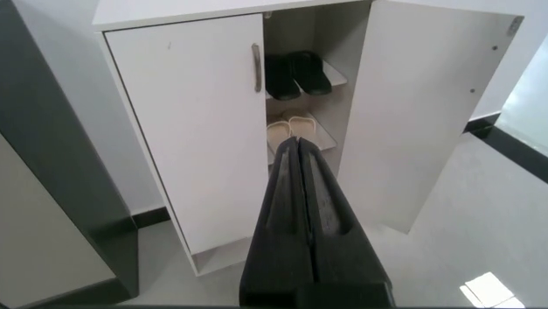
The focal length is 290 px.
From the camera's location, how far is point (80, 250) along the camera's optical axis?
0.644 metres

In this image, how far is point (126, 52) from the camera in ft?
1.415

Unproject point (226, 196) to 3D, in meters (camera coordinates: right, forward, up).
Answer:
(-0.114, 0.699, -0.101)

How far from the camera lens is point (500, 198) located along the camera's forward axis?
1109 millimetres

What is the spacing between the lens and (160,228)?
1.009 m

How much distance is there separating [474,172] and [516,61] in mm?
508

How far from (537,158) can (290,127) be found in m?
1.185

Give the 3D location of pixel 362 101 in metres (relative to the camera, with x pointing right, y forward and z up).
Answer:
(0.193, 0.644, 0.115)

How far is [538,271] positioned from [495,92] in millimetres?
776

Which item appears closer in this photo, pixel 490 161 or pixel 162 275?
pixel 162 275

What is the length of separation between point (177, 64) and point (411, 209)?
0.653 m

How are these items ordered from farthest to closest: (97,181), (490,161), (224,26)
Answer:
(490,161), (97,181), (224,26)

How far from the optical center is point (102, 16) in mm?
423

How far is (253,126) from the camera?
1.952 ft

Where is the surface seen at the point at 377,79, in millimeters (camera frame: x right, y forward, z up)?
(210, 598, 153)

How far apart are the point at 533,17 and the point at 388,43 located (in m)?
0.995

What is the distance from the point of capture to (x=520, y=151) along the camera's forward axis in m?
1.303

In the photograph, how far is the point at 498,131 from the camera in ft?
4.565

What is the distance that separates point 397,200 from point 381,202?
0.044 metres

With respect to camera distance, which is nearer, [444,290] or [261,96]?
[261,96]

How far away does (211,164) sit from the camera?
61.8 centimetres

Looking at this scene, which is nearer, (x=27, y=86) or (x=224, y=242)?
(x=27, y=86)

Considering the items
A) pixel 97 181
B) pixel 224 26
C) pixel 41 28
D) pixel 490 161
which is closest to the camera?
pixel 224 26
